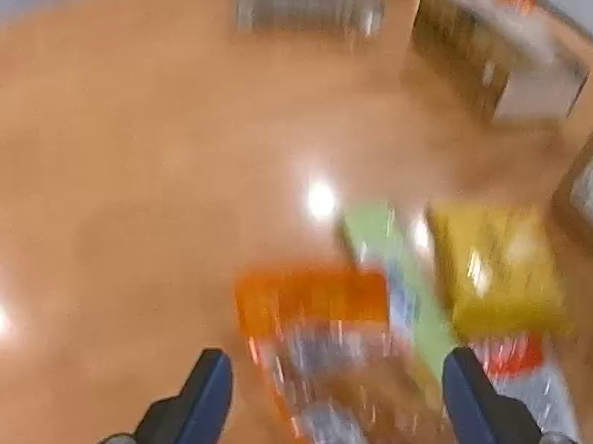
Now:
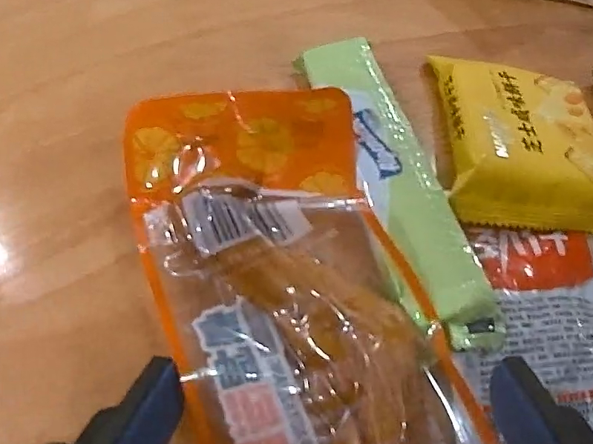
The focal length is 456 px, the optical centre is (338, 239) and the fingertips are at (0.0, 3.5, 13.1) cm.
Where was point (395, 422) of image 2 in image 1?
out of view
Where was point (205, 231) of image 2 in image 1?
[303, 361]
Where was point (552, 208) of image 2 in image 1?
[519, 319]
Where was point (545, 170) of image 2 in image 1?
[513, 293]
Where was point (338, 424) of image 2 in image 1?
out of view
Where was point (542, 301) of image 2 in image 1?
[512, 384]
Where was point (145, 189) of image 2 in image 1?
[255, 333]
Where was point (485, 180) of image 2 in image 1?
[473, 306]
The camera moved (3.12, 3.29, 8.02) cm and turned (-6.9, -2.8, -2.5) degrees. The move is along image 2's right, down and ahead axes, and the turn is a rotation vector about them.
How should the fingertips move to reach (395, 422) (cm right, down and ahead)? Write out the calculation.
In image 1: out of view, so can't triangulate
Depth by eye ~ 11.5 cm
Right of the camera ~ 1.6 cm
Down from the camera ~ 4.9 cm
From the fingertips = (right, down, depth) - fingertips = (1.6, 4.9, 11.5) - (0.0, 3.5, 13.1) = (1.6, 1.4, -1.6) cm
Would the fingertips close on that exact spot? yes
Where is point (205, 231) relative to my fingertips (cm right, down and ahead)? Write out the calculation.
In image 1: (303, 361)
Lens distortion: small
Without the rotation = (303, 361) rotated by (6.9, 2.8, 2.5) degrees = (322, 302)
Disparity in x = 322 - 205 = 117 px
Pixels from centre = 322 - 338 = -16 px
Depth = (focal length * move right - pixels from centre * move ahead) / disparity = (456 * 3.12 - (-16) * 8.02) / 117 = (1422.72 - (-128.32)) / 117 = 1551.04 / 117 = 13.3 cm
Right of the camera ~ -4.0 cm
Down from the camera ~ -0.2 cm
From the fingertips = (right, down, depth) - fingertips = (-4.0, -0.2, 13.3) - (0.0, 3.5, 13.1) = (-4.0, -3.7, 0.2) cm
Would the fingertips close on that exact spot? no
